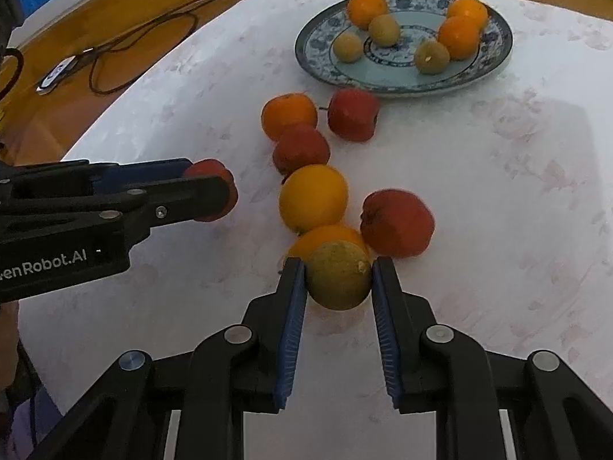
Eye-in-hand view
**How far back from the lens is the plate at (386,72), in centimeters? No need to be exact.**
Roughly 25 centimeters.

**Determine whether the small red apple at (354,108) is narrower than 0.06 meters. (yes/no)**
Yes

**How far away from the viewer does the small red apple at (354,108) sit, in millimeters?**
Close to 203 millimeters.

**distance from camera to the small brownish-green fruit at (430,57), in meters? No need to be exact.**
That's 0.23 meters.

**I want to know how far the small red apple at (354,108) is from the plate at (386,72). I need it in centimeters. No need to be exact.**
Looks like 7 centimeters.

